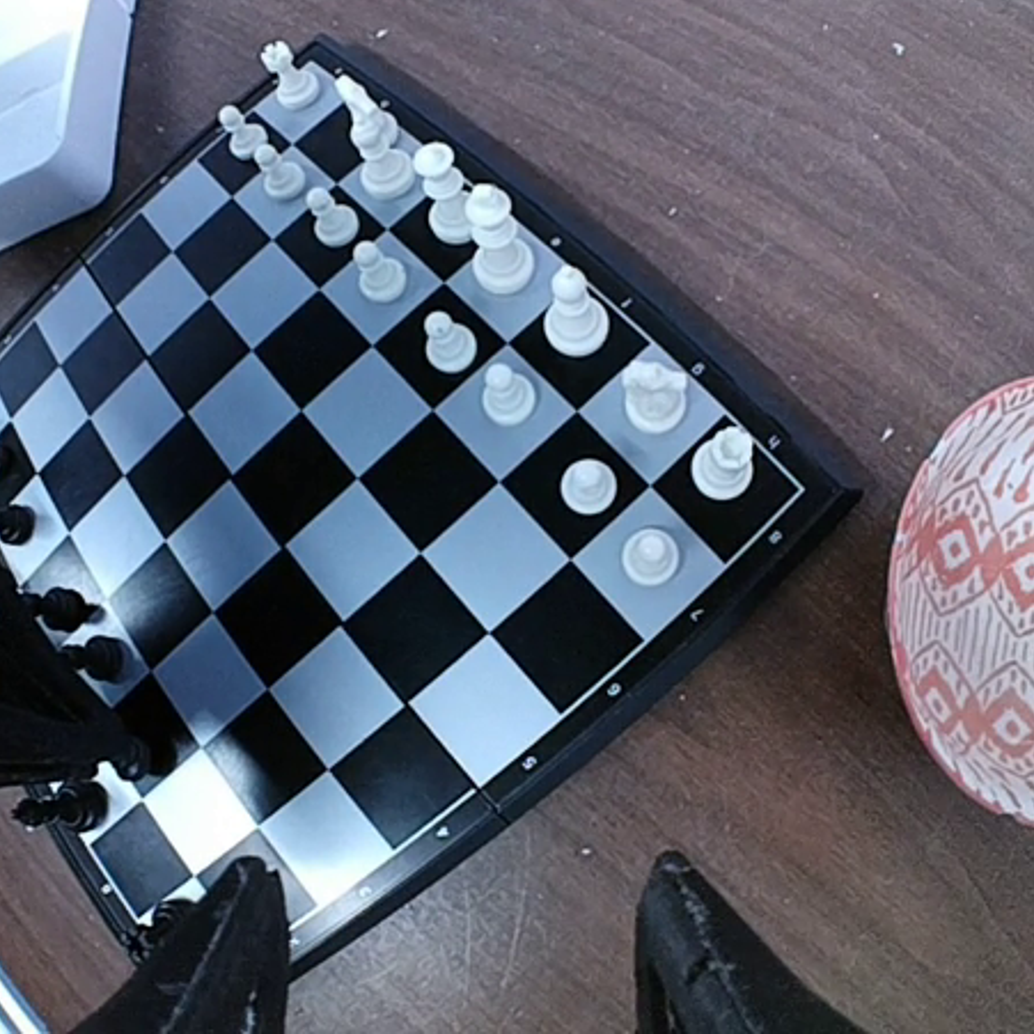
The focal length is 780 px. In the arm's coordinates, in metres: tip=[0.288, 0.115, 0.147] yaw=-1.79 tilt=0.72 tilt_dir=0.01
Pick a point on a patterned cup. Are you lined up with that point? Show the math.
Patterned cup: at (1025, 585)
Spot straight below the gripper: (547, 788)
Error right in the picture ≈ 0.154 m
Error up in the picture ≈ 0.046 m
Picture right, in the arm's axes = (cos(yaw), sin(yaw)) = (cos(-1.79), sin(-1.79)) = (-0.217, -0.976)
Picture up, in the arm's axes = (-sin(yaw), cos(yaw)) = (0.976, -0.217)
Move = error right × picture right + error up × picture up = 0.154 × (-0.217, -0.976) + 0.046 × (0.976, -0.217) = (0.011, -0.160) m
Goal = tip + move = (0.288, 0.115) + (0.011, -0.160) = (0.299, -0.045) m
Distance to move = √(0.011² + (-0.160)²) = 0.160 m
Lined up (within 0.02 m)? 0.160 ≥ 0.02, so no
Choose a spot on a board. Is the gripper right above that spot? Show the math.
Board: at (354, 588)
Spot straight below the gripper: (547, 788)
Error right in the picture ≈ -0.056 m
Error up in the picture ≈ 0.061 m
Picture right, in the arm's axes = (cos(yaw), sin(yaw)) = (cos(-1.79), sin(-1.79)) = (-0.217, -0.976)
Picture up, in the arm's axes = (-sin(yaw), cos(yaw)) = (0.976, -0.217)
Move = error right × picture right + error up × picture up = -0.056 × (-0.217, -0.976) + 0.061 × (0.976, -0.217) = (0.072, 0.041) m
Goal = tip + move = (0.288, 0.115) + (0.072, 0.041) = (0.360, 0.156) m
Distance to move = √(0.072² + 0.041²) = 0.083 m
Lined up (within 0.02 m)? 0.083 ≥ 0.02, so no
